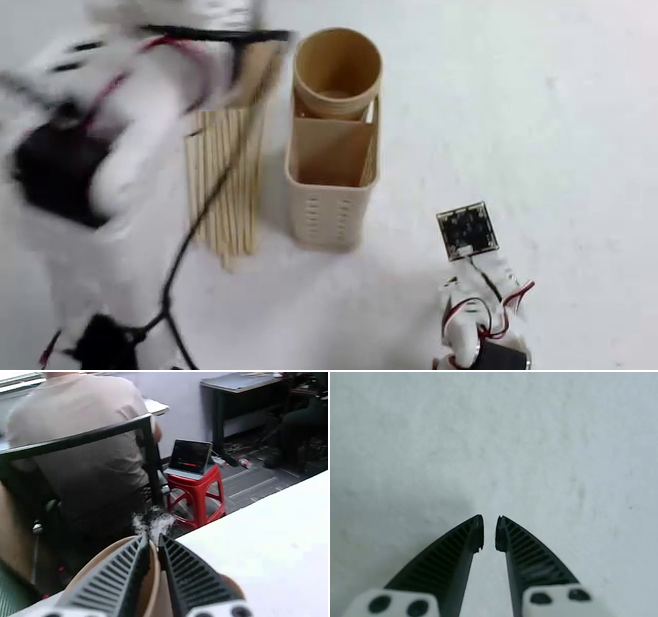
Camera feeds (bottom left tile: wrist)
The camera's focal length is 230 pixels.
(1) Measured side to side, is the laptop at <190, 459> larger than 10 centimetres? Return a boolean.
Solution: True
